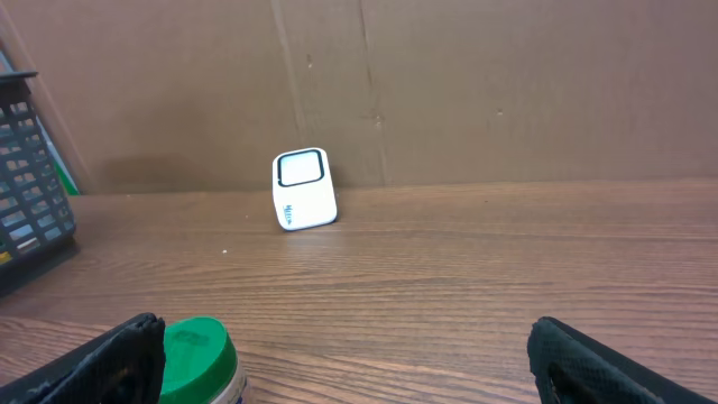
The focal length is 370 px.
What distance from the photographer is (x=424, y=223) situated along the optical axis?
0.51 metres

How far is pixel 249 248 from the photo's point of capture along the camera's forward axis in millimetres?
528

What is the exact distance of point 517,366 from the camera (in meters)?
0.29

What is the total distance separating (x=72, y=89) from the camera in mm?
781

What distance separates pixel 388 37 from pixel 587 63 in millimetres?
277

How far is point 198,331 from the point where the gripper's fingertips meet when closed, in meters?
0.21

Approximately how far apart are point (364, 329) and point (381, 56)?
40.8 centimetres

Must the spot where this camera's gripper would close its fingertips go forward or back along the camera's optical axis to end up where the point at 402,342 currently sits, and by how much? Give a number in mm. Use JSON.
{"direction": "forward", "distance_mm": 232}

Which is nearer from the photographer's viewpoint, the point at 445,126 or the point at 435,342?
the point at 435,342

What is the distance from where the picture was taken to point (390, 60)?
560 mm

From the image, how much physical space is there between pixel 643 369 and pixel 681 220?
0.49 metres

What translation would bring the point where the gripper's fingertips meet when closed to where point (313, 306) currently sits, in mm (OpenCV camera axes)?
(-45, 79, 296)

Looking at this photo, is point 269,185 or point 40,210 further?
point 269,185

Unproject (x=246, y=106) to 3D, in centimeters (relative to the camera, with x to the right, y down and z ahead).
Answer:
(-20.3, -17.5, 67.3)

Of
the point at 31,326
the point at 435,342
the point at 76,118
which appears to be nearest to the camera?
the point at 435,342

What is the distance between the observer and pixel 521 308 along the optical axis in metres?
0.34

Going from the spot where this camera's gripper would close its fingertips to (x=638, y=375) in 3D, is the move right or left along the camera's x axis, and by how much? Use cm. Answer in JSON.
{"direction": "right", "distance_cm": 5.1}

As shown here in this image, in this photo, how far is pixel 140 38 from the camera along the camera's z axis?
67.5 cm

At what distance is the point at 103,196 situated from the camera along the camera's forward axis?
0.86 meters

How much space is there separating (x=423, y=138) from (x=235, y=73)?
1.164ft

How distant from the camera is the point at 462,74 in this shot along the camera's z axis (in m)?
0.54

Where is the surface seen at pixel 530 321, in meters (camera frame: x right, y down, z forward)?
(0.157, 0.109, 0.326)

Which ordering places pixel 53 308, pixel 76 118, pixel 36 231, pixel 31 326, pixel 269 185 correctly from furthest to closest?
pixel 76 118 → pixel 269 185 → pixel 36 231 → pixel 53 308 → pixel 31 326

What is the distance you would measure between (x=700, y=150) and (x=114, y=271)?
84.2 centimetres

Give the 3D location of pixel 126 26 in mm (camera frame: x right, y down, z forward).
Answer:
(-429, -325, 673)

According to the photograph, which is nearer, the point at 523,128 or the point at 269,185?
the point at 523,128

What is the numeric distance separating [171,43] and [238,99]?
0.16m
